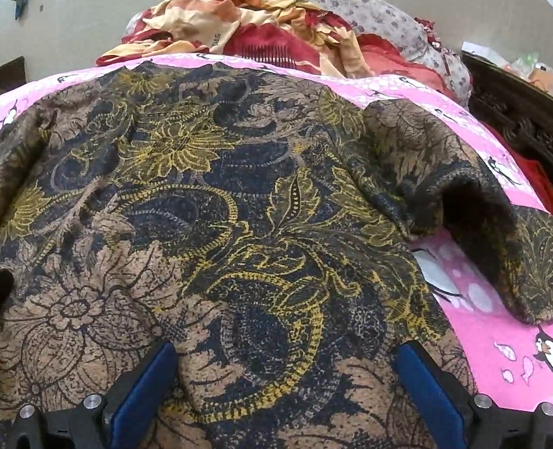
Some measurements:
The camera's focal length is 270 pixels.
distance from the point at (471,345) to the point at (302,291), in inches? Reply in plain English. The distance separating the point at (471,345) and the point at (302,291) is roughly 4.1 inches.
Say the depth of the point at (381,80). (Unit: inches) Reply in plain English. The distance from the camera to the point at (381,80) comes out to 17.1 inches.
Find the depth of the point at (471,345). (Unit: inches) Reply in plain English. The estimated depth of the point at (471,345) from the camera is 4.4 inches.
Which is closer to the camera if you compare the point at (219,432) and the point at (492,301)? Reply in plain English. Of the point at (219,432) and the point at (492,301), the shallower in depth is the point at (219,432).
What is the distance between the camera and the point at (512,265), in inches? Reply in plain English. The camera is separated from the point at (512,265) by 4.8 inches.
